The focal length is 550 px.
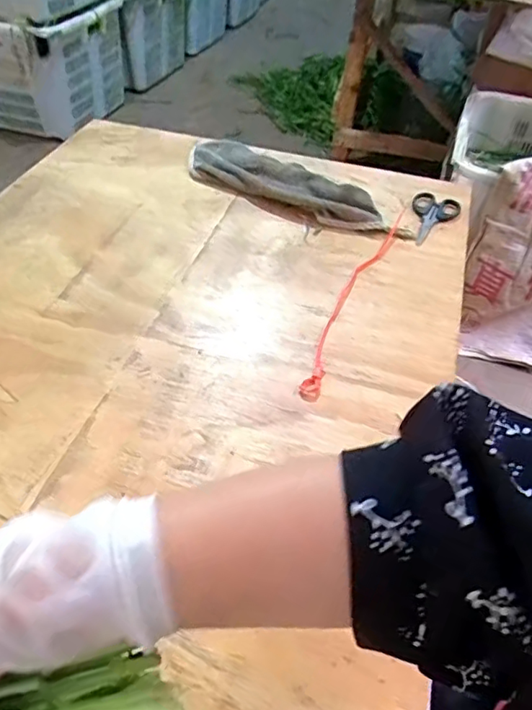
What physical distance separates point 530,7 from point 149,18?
4.485 ft

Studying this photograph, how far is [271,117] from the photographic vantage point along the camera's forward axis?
7.019 feet

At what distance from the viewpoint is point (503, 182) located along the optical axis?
1.18m

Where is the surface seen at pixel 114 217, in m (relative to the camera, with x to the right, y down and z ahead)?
(-0.194, -0.176, 0.711)

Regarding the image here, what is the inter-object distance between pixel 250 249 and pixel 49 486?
0.36 m

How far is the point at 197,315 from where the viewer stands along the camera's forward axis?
0.59m

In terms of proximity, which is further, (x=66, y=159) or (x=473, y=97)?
(x=473, y=97)

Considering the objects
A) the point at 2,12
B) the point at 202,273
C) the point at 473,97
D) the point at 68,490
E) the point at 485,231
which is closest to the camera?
the point at 68,490

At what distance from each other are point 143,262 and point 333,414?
29.5 centimetres

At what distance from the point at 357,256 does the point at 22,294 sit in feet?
1.28

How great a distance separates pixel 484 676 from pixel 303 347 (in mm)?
371

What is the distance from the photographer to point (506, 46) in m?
1.47

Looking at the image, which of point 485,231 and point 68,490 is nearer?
point 68,490

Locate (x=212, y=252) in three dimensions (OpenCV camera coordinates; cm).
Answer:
(-6.5, -12.4, 67.2)

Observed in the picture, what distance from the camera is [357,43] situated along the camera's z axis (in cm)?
156.1

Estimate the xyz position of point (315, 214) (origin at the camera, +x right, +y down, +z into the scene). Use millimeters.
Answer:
(65, -183, 726)

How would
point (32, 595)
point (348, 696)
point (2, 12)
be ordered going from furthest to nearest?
point (2, 12) → point (348, 696) → point (32, 595)

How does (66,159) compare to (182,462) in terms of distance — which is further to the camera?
(66,159)

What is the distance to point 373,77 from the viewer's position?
7.204 feet

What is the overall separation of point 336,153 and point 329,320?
1480 mm

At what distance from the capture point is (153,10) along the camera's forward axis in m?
2.07

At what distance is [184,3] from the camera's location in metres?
2.33

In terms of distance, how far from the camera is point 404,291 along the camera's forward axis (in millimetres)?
638
